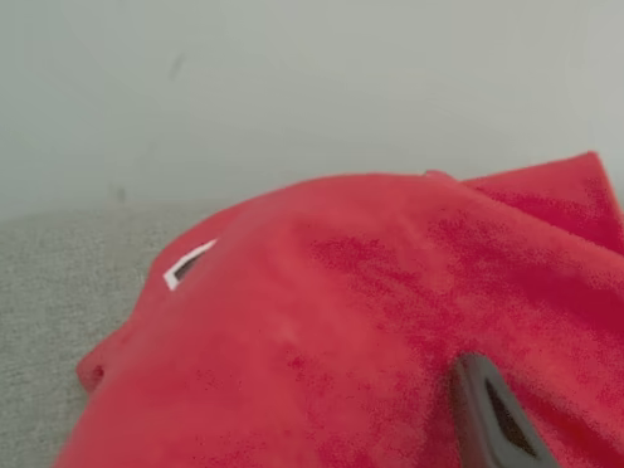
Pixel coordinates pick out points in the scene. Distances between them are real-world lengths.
The segment joining the point at column 273, row 8 and the point at column 457, row 111 has a length of 145 mm.
The distance between the lens and the point at column 18, row 191 is 380 mm.
Relative to the camera, the point at column 20, row 123 sits at a depth of 356 mm.
From the viewpoint, the point at column 457, row 111 is farther than the point at column 128, row 92 by approximately 65 mm.
The point at column 18, row 191 and the point at column 42, row 170 are 21 mm apart.
In the real scene, the point at column 245, row 11 and the point at column 20, row 123 are separated by 139 mm, point to point.
Judging by eye, the point at column 273, row 8 is 353 mm from the camera.
